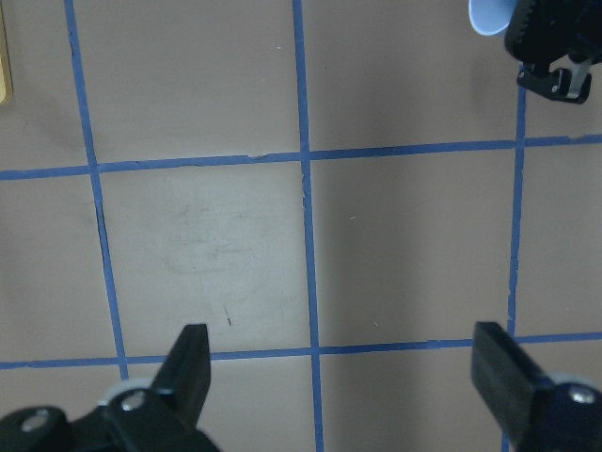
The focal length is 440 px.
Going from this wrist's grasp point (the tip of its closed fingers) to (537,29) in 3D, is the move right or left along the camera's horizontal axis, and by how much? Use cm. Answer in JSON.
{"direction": "right", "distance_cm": 14.5}

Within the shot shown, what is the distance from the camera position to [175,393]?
110 mm

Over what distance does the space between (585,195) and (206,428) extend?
537 millimetres

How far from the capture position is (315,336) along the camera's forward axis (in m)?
0.535

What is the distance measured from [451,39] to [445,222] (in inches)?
7.81

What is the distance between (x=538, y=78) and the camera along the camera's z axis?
0.326m

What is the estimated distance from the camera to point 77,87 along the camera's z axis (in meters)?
0.475

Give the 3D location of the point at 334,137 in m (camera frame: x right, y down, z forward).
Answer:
(0.028, -0.096, 0.486)

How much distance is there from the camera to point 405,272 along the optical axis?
51.8 centimetres

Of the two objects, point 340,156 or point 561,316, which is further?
point 561,316

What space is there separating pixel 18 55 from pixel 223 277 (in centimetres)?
32.6

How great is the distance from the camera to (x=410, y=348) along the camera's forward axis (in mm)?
538

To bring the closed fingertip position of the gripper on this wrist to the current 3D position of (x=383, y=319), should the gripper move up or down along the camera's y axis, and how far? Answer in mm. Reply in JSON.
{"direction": "down", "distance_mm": 76}

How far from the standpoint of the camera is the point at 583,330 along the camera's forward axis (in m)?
0.532

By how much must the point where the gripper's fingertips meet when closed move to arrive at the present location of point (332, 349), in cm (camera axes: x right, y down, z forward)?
(1.8, 11.5, 38.0)

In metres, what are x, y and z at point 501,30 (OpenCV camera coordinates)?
(0.149, -0.149, 0.338)

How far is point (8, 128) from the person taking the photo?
1.588 ft

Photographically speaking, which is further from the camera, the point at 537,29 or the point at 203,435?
the point at 537,29

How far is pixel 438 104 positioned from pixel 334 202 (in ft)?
0.511

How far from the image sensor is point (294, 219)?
19.88 inches

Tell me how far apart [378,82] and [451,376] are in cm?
36.3

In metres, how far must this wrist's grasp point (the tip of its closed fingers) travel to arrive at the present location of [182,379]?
0.063

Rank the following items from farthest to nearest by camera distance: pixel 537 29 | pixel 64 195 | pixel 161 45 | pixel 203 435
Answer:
pixel 64 195 > pixel 161 45 > pixel 537 29 > pixel 203 435

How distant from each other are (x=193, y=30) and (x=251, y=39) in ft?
0.203

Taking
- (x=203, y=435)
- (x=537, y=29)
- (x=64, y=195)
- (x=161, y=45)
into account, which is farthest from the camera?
(x=64, y=195)

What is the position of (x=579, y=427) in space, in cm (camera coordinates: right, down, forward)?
(5.5, 4.1, 8.8)

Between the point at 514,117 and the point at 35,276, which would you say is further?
the point at 35,276
